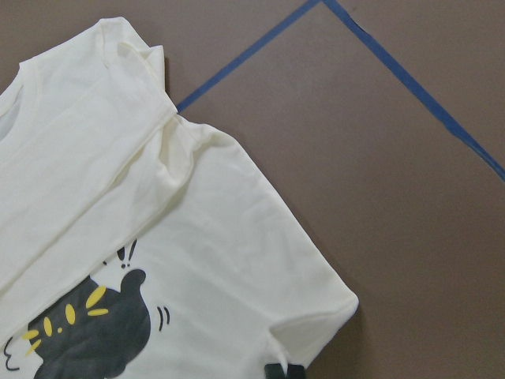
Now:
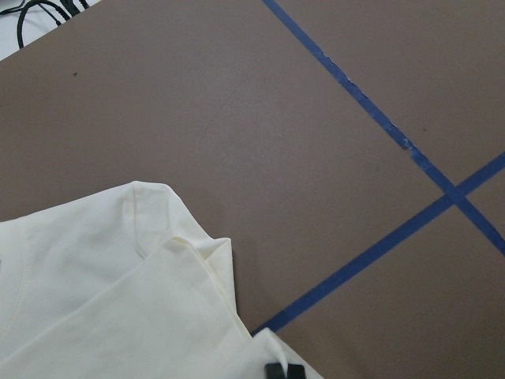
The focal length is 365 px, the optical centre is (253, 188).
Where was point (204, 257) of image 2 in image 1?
[144, 58]
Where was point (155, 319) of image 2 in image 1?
[115, 102]
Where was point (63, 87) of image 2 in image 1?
out of view
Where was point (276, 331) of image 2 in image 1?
[192, 102]
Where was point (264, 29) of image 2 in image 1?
out of view
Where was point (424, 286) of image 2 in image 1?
[292, 59]
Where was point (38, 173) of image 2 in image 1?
[42, 27]
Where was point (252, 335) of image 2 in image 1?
[177, 107]
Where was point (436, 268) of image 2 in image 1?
[302, 47]
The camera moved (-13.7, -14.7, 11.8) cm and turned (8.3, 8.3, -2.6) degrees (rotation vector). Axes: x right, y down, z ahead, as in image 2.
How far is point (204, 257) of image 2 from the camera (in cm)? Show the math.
Match in image 1: (144, 58)
Lens distortion: small
Corrected for the turn = (144, 58) rotated by (-8.3, -8.3, 2.6) degrees = (94, 104)
Disparity in y = 104 − 257 = -153 px
Pixels from centre = 104 − 188 = -84 px
Depth = (focal length × move down − pixels from centre × move ahead) ÷ disparity = (365 × (-14.7) − (-84) × 11.8) ÷ (-153) = (-5365.5 − (-991.2)) ÷ (-153) = -4374.3 ÷ (-153) = 28.6 cm
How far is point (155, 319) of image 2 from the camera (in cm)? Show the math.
Match in image 1: (115, 102)
Lens distortion: small
Corrected for the turn = (115, 102) rotated by (-8.3, -8.3, 2.6) degrees = (58, 145)
Disparity in y = 145 − 319 = -174 px
Pixels from centre = 145 − 188 = -43 px
Depth = (focal length × move down − pixels from centre × move ahead) ÷ disparity = (365 × (-14.7) − (-43) × 11.8) ÷ (-174) = (-5365.5 − (-507.4)) ÷ (-174) = -4858.1 ÷ (-174) = 27.9 cm
